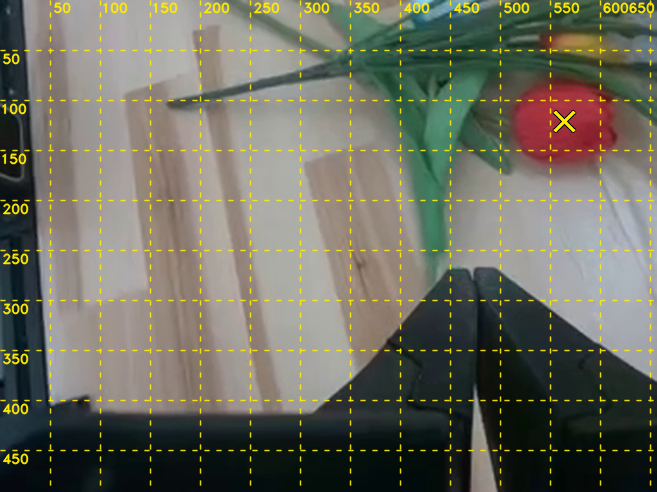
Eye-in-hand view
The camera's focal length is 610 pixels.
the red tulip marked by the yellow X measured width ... 4.4 cm
